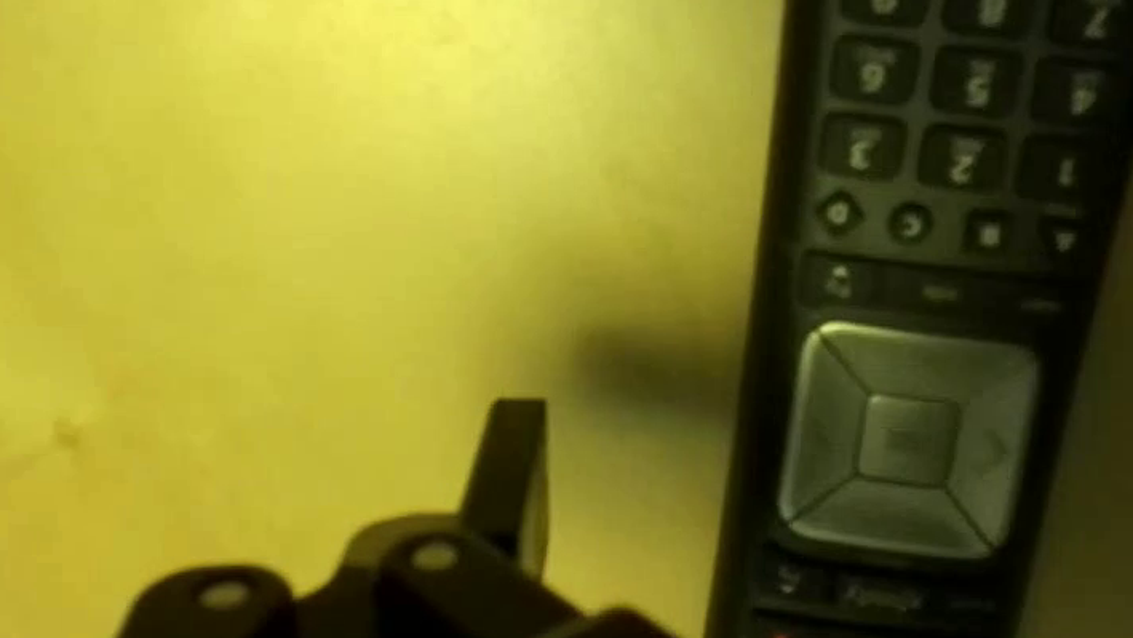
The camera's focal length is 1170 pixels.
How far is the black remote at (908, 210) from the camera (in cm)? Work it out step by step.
Real size ~ 4.4 cm
Edges: (767, 194), (1109, 233)
Size in pixels = sqrt((1109 - 767)**2 + (233 - 194)**2) = 344 px
Depth = focal length * real size / size in pixels = 1170 * 4.4 / 344 = 15.0 cm
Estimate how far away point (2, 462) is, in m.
0.202
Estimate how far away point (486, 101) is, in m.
0.174
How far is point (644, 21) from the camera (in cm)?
16.9
